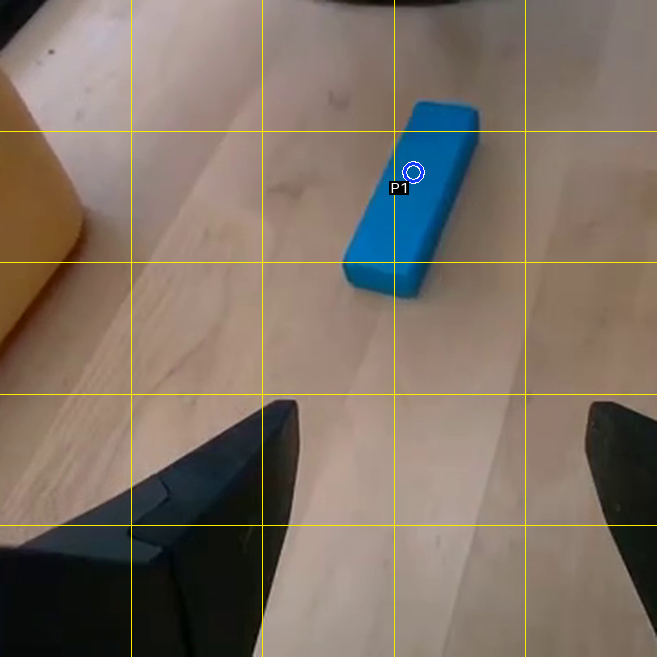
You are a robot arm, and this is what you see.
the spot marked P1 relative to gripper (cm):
left 0.2; up 3.9; forward 11.3
